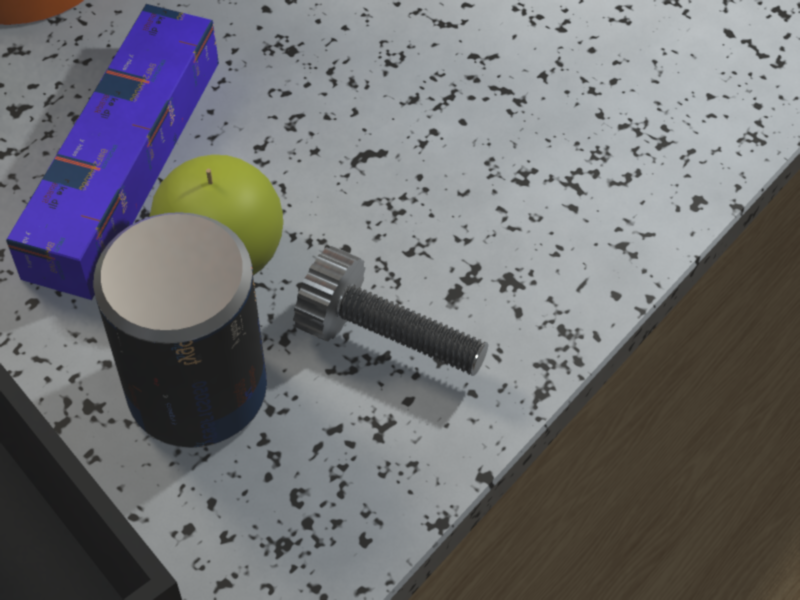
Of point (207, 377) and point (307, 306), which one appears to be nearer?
point (207, 377)

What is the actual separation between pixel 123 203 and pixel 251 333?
15.0 centimetres

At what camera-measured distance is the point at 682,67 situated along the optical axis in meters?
0.906

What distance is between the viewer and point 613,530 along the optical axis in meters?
1.556

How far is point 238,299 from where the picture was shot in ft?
2.225

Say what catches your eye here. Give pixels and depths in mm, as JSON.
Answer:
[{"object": "box", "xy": [114, 150], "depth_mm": 816}, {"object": "bolt", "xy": [346, 302], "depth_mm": 772}]

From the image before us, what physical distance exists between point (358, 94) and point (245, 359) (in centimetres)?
24.1

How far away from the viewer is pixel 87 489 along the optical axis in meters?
0.610

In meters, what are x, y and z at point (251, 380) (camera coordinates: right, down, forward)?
(-0.074, 0.040, 0.734)

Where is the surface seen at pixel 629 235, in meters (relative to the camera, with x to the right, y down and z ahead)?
(0.130, -0.037, 0.834)

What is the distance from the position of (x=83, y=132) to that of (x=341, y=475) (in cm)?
24.7

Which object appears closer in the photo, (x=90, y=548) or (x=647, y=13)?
(x=90, y=548)

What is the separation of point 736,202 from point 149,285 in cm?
35.6

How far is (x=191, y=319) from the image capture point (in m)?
0.669

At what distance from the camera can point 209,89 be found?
89.3 cm

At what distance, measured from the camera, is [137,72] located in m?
0.848

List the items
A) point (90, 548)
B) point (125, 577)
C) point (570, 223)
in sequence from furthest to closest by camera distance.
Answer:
point (570, 223)
point (90, 548)
point (125, 577)

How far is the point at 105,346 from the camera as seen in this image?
0.791 meters
